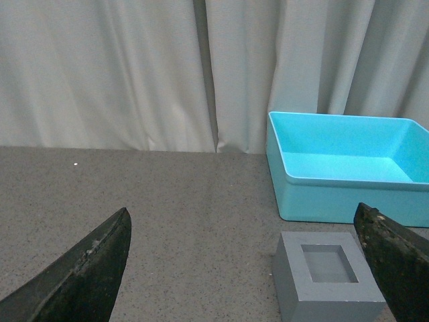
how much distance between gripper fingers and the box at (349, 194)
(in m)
about 0.372 m
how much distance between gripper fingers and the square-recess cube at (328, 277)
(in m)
about 0.262 m
